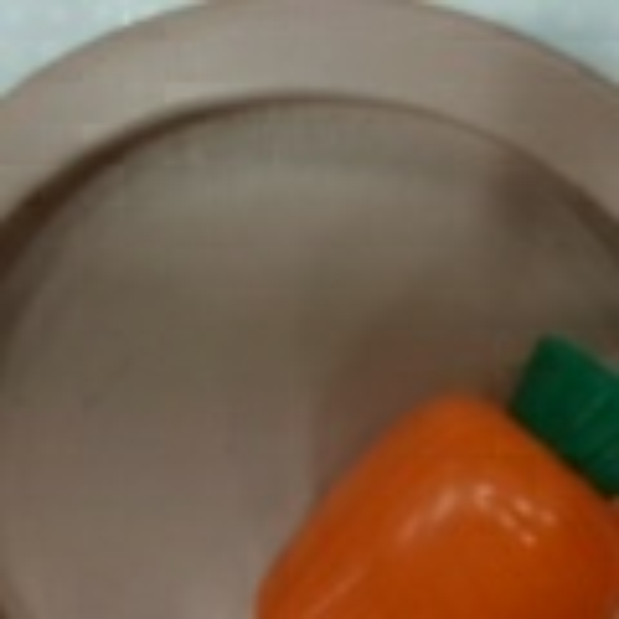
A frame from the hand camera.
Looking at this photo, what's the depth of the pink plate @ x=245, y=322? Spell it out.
eleven centimetres
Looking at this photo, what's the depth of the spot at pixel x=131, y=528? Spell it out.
eleven centimetres
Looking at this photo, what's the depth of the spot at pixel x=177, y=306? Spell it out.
eleven centimetres
